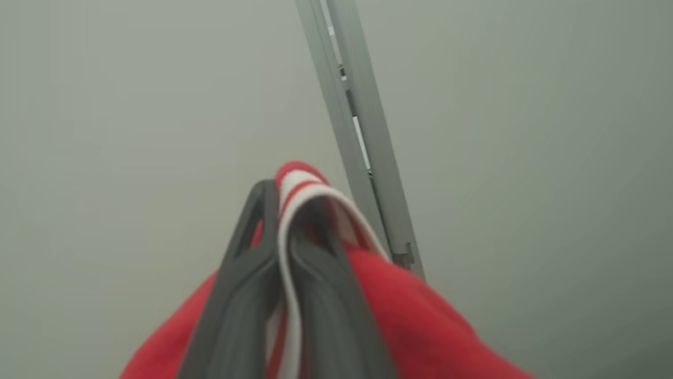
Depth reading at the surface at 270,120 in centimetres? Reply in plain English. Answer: The distance between the camera and the surface at 270,120 comes out to 53.6 cm.
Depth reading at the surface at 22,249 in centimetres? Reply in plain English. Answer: The distance between the camera and the surface at 22,249 comes out to 49.0 cm.
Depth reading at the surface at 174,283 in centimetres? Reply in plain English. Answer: The distance between the camera and the surface at 174,283 comes out to 54.3 cm.
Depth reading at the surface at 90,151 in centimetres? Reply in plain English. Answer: The distance between the camera and the surface at 90,151 comes out to 48.9 cm.
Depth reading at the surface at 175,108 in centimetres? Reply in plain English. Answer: The distance between the camera and the surface at 175,108 comes out to 50.5 cm.
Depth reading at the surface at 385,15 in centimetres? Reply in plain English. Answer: The distance between the camera and the surface at 385,15 comes out to 55.3 cm.
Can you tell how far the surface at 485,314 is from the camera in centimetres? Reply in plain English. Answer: From the lens, the surface at 485,314 is about 67.0 cm away.
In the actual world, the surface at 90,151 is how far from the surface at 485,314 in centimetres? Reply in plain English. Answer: Straight-line distance, the surface at 90,151 to the surface at 485,314: 60.9 cm.
